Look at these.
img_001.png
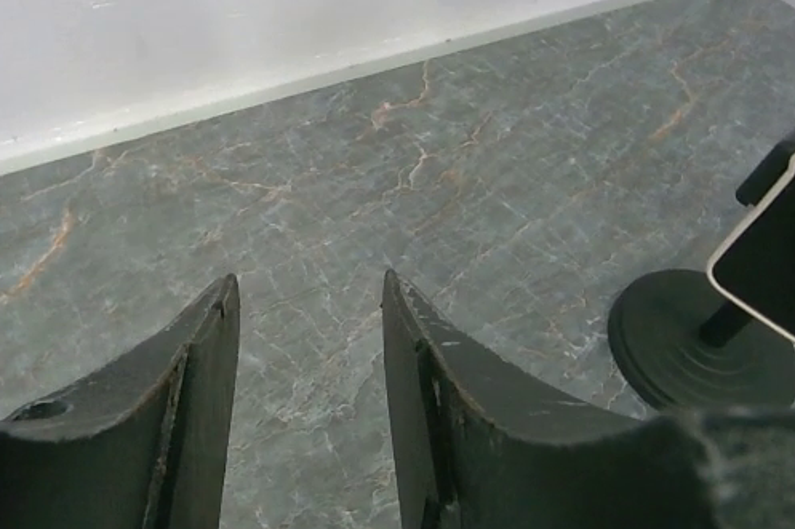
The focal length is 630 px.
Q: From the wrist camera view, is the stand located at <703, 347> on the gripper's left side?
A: nope
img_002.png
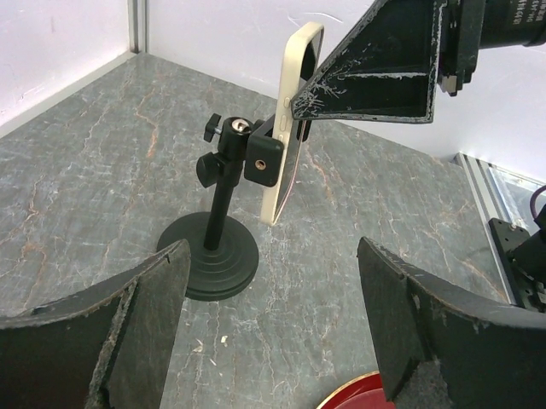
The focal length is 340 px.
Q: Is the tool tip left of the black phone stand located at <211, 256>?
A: nope
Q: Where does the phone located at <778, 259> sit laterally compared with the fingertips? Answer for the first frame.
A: 0.208 m right, more or less.
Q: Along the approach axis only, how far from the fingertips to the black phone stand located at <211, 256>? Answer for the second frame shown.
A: 0.106 m ahead.
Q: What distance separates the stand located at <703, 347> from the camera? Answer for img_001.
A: Depth: 0.393 m.
